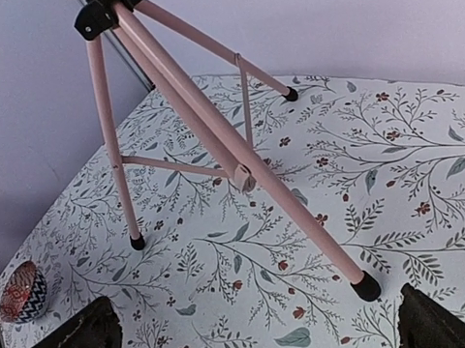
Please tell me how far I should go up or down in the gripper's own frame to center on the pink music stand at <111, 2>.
Up 9.4 centimetres
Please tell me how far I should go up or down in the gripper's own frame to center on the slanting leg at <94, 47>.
Up 5.8 centimetres
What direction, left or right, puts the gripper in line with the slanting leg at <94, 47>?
Left
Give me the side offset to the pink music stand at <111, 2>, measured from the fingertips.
Left 10.5 centimetres
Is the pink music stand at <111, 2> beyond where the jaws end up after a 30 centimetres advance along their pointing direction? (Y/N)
N
